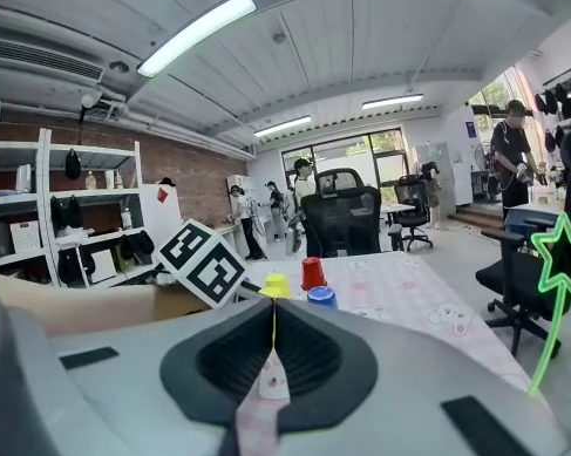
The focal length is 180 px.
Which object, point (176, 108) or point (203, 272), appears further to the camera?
point (176, 108)

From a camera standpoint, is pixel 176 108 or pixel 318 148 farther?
pixel 318 148

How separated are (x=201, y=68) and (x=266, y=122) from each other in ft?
6.89

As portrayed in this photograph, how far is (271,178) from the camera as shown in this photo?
15.611ft

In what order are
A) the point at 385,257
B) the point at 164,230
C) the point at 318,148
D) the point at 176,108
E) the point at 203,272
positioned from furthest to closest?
the point at 318,148
the point at 176,108
the point at 164,230
the point at 385,257
the point at 203,272

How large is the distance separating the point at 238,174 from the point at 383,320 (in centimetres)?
484.7

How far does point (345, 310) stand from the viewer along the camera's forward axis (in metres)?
0.35

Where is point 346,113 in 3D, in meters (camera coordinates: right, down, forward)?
(1.503, -2.719, 3.641)

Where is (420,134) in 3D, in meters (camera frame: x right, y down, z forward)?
(3.465, -2.288, 3.542)

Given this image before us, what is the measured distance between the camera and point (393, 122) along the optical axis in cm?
378.0

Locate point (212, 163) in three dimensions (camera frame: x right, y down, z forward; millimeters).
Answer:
(-1653, -1456, 3667)

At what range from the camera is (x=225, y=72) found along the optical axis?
177.5cm

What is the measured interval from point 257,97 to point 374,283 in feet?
10.76

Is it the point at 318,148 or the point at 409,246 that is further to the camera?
the point at 318,148

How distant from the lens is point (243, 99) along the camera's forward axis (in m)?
2.52

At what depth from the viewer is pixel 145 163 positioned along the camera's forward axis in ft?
7.13

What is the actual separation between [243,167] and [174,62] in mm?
3694

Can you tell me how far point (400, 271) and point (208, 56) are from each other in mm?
2643

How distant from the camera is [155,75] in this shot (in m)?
1.24

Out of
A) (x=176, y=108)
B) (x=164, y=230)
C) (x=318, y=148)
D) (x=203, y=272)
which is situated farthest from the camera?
(x=318, y=148)

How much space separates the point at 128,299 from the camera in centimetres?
14.3

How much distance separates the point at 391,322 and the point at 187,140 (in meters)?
3.54

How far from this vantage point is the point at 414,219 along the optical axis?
2459mm
